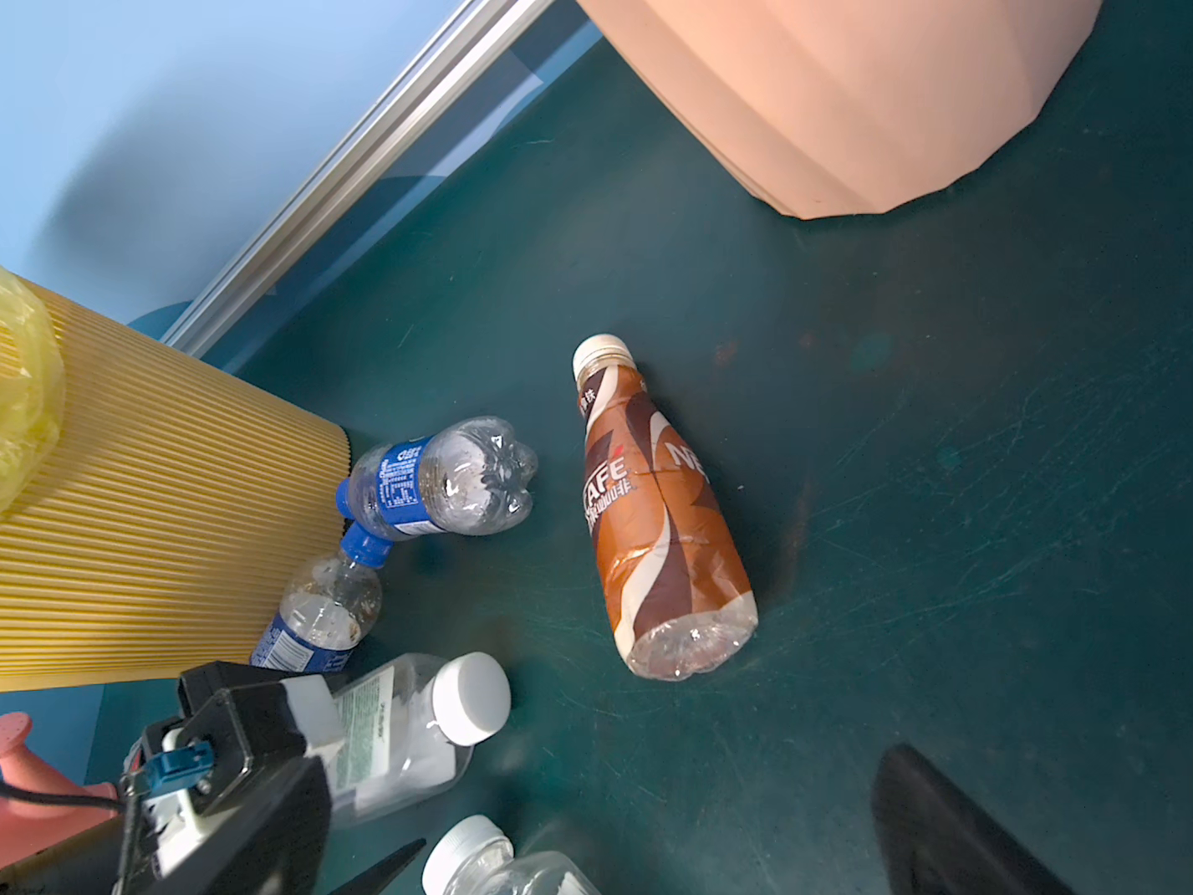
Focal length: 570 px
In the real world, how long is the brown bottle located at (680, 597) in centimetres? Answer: Probably 16.5 cm.
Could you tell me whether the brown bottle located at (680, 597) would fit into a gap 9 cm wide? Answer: Yes
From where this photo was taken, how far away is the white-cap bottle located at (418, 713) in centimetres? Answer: Close to 29.6 cm.
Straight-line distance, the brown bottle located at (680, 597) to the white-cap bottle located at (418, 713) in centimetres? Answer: ~17.3 cm
